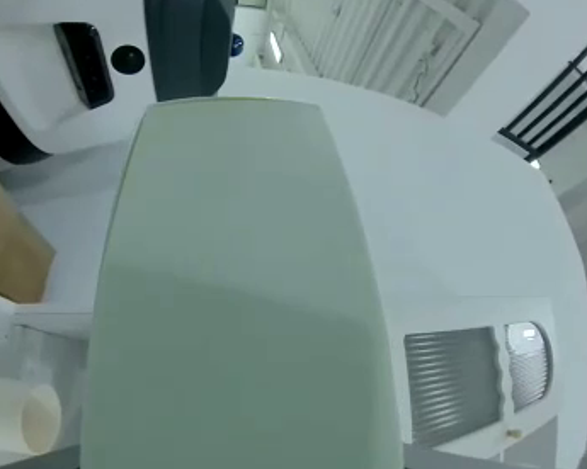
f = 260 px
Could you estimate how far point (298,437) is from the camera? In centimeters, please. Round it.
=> 5 cm
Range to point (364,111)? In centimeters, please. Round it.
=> 116 cm
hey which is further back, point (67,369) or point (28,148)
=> point (28,148)
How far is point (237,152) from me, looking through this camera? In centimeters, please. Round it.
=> 11 cm
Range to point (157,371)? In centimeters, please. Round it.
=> 6 cm
